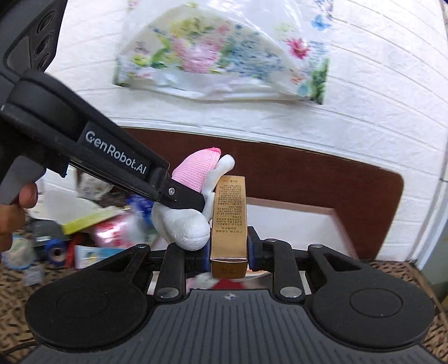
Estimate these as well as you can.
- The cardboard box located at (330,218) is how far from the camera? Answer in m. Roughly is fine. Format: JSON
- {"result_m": 0.40}
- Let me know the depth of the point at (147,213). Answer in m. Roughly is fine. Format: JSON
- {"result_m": 0.45}
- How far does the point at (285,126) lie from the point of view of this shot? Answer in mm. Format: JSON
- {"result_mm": 421}
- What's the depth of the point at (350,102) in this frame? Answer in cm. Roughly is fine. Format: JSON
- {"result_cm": 39}
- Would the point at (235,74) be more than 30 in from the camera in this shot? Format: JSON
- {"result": false}
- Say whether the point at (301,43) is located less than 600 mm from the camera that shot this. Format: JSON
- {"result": true}
